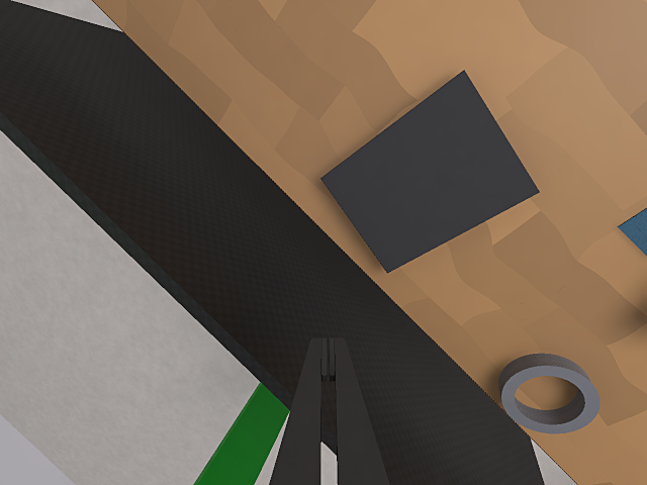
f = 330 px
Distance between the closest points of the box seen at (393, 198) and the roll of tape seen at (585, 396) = 19.1 cm
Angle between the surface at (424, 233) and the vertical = 90°
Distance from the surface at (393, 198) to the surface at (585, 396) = 33.3 cm
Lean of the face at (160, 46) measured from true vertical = 90°
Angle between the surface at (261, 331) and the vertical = 0°
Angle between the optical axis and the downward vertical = 26°
